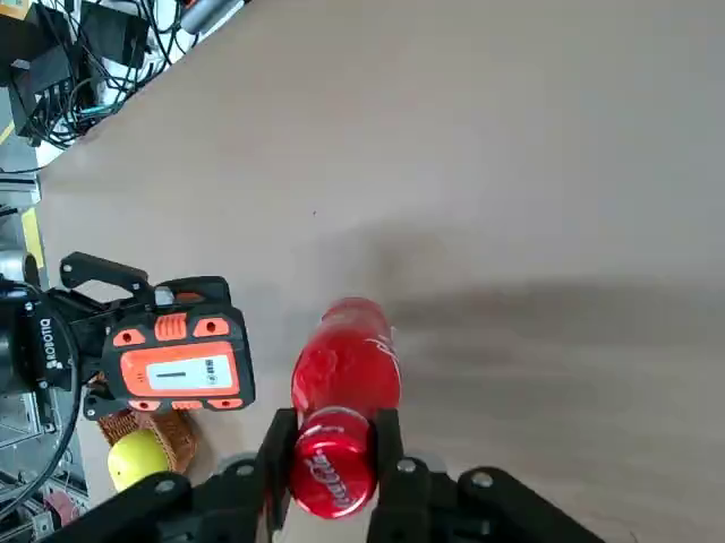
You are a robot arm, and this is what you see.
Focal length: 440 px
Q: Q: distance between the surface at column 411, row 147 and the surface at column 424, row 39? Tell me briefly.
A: That's roughly 10.7 centimetres.
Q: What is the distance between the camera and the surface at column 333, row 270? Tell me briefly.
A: Its depth is about 54.2 centimetres.
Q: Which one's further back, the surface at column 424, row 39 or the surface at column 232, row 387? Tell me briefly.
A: I think the surface at column 424, row 39.
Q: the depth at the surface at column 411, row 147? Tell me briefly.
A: About 46.0 centimetres from the camera.
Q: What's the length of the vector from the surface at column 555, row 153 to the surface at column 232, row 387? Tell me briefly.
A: Somewhere around 32.0 centimetres.
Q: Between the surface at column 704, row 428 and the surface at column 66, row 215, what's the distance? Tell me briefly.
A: It comes to 122.2 centimetres.
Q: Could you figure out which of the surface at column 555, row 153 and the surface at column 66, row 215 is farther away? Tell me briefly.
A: The surface at column 66, row 215, it's more distant.
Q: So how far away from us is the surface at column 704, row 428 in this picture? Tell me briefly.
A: Approximately 33.3 centimetres.
